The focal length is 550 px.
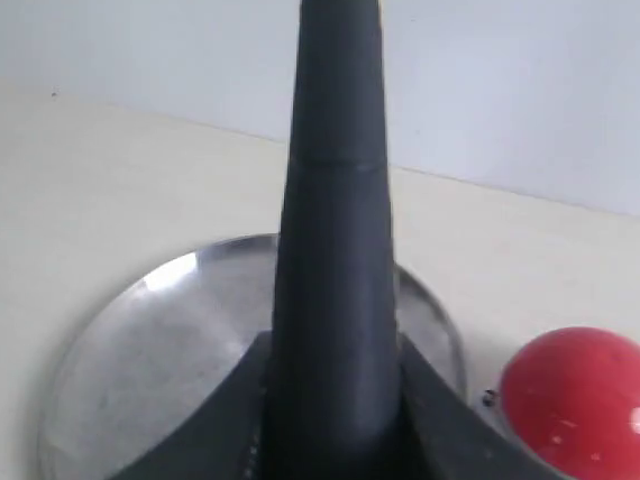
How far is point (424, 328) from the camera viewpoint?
1.265 ft

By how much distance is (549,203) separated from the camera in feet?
1.648

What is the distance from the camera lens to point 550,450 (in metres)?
0.282

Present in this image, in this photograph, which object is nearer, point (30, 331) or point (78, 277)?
point (30, 331)

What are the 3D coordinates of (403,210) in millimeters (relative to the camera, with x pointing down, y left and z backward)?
(-27, -77, -507)

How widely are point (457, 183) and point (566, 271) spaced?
14.1 cm

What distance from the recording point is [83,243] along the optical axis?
48.7 centimetres

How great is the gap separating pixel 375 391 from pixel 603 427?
9.44 inches

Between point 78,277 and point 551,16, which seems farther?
point 78,277

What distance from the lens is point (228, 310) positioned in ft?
1.368

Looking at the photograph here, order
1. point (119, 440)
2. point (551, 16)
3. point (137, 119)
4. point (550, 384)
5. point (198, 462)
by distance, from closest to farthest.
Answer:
1. point (198, 462)
2. point (550, 384)
3. point (119, 440)
4. point (551, 16)
5. point (137, 119)

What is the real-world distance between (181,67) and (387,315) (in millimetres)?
567

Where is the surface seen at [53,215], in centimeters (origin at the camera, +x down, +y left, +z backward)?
(-2.3, 24.7, -51.9)

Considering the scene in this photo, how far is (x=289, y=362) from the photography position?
0.273 ft

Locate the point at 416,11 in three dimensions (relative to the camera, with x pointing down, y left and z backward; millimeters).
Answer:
(-186, -78, -445)

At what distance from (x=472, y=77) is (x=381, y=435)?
17.07 inches

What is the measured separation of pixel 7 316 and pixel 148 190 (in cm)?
17.2

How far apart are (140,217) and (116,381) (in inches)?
7.14

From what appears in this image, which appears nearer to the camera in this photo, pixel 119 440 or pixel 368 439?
pixel 368 439

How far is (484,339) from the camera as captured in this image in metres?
0.390

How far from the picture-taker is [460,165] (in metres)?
0.522

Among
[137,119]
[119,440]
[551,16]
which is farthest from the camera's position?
[137,119]

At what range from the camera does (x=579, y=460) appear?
275 mm
